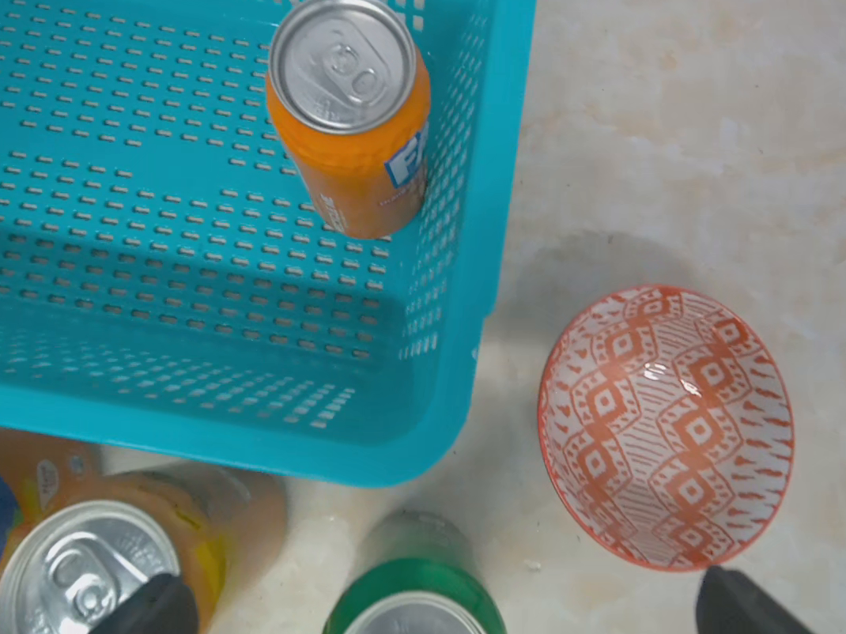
My fingers vs the turquoise basket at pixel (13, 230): how far apart, left to right?
I'd say 9.5 in to the left.
how far is the patterned bowl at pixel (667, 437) away from the gripper tips
Approximately 8.5 in.
How far do I shift left or right to line up with the orange can at pixel (351, 88)?
Just about 1.5 in to the left.
